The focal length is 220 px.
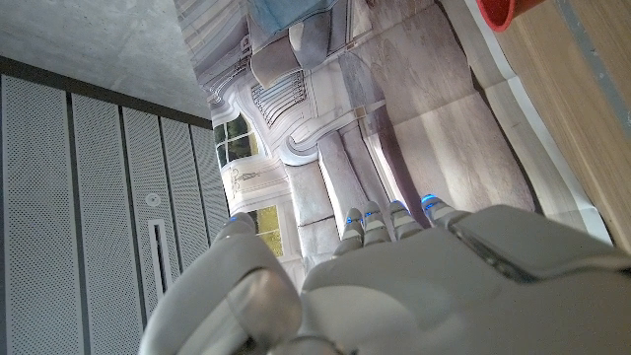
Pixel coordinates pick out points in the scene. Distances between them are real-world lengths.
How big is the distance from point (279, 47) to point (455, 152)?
59.3 centimetres

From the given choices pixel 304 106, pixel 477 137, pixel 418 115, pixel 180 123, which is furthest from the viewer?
pixel 180 123

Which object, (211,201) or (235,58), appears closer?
(235,58)

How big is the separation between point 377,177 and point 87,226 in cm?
131.3

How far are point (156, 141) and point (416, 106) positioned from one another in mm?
1533

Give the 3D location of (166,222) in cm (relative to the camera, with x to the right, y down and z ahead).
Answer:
(-88.3, 18.2, 128.0)

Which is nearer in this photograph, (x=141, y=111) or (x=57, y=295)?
(x=57, y=295)

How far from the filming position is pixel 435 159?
42.9 centimetres

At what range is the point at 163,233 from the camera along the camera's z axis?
125.0cm

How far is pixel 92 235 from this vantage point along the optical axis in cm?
101.1

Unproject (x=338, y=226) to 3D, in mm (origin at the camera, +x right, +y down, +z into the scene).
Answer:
(61, 97, 610)

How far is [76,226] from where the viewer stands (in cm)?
97.8

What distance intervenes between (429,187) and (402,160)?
7.3cm

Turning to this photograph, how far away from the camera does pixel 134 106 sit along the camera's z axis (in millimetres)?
1340

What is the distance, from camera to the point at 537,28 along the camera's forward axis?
305mm

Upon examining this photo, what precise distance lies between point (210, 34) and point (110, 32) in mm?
494

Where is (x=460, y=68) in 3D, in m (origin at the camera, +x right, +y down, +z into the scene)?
(0.291, -0.223, 0.441)

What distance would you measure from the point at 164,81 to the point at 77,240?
88.6 centimetres

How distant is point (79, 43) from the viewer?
100.3cm

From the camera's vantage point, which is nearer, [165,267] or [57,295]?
[57,295]

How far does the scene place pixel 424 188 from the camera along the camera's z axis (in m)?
0.445

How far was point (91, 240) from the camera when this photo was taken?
1.002 metres

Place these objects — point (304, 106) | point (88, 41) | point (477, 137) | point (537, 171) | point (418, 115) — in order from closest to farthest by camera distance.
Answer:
point (537, 171) → point (477, 137) → point (418, 115) → point (304, 106) → point (88, 41)
